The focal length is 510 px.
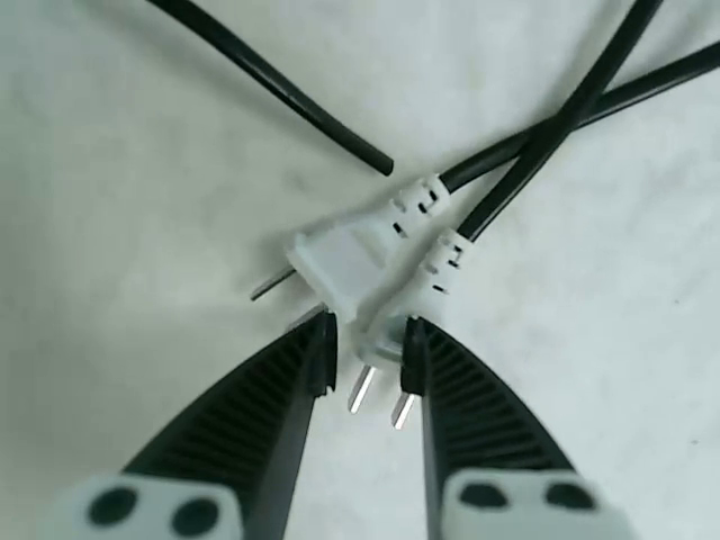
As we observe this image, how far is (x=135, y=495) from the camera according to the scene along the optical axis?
2.88 inches

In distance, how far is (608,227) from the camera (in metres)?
0.123

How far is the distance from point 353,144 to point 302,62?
0.021 meters

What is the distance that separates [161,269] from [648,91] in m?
0.121

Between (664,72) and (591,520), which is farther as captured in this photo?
(664,72)

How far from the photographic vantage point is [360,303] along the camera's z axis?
131 mm

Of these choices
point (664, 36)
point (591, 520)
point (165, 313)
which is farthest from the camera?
point (165, 313)

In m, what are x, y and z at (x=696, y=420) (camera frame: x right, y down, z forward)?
(0.093, 0.042, 0.139)

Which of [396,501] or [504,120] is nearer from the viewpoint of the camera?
[504,120]

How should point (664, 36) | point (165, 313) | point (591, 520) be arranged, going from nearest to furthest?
point (591, 520) < point (664, 36) < point (165, 313)

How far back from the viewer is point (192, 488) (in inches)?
2.93

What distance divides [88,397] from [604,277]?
142 millimetres

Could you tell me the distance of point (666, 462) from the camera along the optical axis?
0.143 m

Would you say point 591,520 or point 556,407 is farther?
point 556,407

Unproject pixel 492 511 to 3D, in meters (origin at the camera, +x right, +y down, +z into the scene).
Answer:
(0.019, 0.035, 0.072)

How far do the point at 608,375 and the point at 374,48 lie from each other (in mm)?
101

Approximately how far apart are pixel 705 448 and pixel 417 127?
0.391ft

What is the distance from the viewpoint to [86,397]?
0.144 m

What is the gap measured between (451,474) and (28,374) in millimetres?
122

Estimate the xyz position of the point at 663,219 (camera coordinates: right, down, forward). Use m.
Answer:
(0.074, -0.010, 0.122)

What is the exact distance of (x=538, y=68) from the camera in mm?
113

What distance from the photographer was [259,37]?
113mm

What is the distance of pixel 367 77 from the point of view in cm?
11.5
